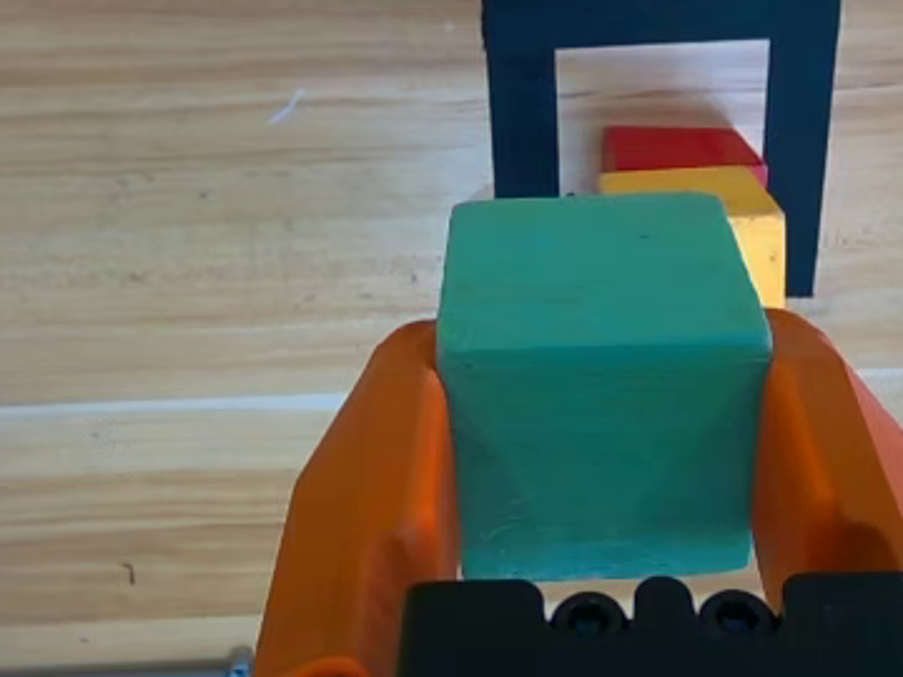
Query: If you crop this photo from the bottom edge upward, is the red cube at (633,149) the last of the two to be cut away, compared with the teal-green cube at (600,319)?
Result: yes
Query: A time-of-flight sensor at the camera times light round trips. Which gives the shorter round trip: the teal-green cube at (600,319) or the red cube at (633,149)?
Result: the teal-green cube
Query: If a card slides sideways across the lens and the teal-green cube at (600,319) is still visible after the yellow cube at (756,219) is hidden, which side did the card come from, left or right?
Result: right
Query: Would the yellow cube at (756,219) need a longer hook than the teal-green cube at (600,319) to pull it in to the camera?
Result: yes
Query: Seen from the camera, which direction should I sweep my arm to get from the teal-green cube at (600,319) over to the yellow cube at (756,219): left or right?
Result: right
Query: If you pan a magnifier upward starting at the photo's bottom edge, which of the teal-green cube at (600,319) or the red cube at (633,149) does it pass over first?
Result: the teal-green cube
